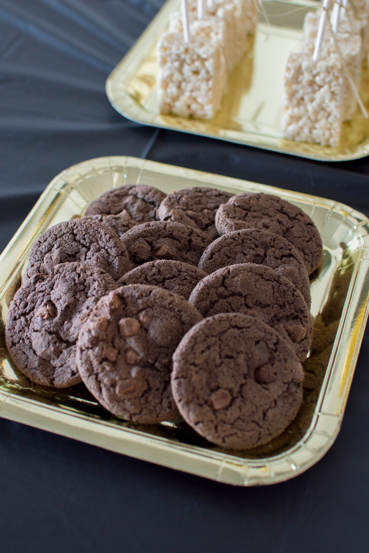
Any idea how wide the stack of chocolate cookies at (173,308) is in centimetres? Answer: Around 17.1 centimetres.
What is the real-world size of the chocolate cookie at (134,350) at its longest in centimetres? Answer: Around 7.1 centimetres.
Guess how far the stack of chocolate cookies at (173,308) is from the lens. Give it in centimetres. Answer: Around 42.3 centimetres.
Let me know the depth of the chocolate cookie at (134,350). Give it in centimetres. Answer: Around 41.6 centimetres.
